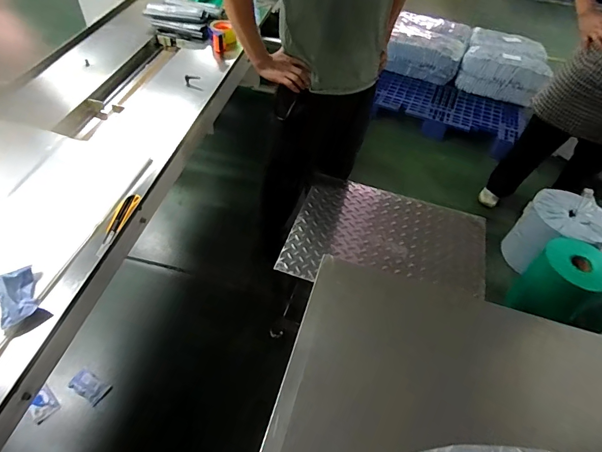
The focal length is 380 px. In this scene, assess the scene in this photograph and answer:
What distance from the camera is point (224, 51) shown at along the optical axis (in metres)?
1.444

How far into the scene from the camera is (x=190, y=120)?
1.153 meters

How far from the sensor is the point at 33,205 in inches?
36.14

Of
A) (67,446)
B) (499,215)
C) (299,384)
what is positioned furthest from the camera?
(499,215)

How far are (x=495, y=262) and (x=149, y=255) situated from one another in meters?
1.903

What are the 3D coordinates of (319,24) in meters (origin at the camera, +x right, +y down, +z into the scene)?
(0.051, -0.550, 1.032)

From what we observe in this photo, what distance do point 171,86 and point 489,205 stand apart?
1907 mm

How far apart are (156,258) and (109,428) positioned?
78.0cm

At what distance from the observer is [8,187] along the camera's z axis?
3.074 ft

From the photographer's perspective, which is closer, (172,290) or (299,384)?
(299,384)

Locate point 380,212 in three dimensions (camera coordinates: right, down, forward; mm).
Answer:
(300, -51, 1437)

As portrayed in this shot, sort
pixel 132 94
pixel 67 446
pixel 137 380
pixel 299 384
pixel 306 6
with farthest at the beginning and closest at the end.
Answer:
pixel 137 380
pixel 67 446
pixel 132 94
pixel 306 6
pixel 299 384

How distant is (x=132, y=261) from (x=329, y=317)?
1.040 meters

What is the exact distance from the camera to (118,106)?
47.27 inches

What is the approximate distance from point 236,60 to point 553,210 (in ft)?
5.249

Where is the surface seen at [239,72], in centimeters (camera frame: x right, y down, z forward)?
(-24.6, -61.2, 150.2)

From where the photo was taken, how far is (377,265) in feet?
4.197

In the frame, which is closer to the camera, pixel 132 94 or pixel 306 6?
pixel 306 6

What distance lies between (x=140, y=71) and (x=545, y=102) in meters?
1.848

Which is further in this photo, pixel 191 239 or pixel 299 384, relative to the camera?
pixel 191 239

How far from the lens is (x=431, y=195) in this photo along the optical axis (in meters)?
2.484

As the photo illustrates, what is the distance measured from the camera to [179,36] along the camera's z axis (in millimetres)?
1541

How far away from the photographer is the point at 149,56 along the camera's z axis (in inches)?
58.31
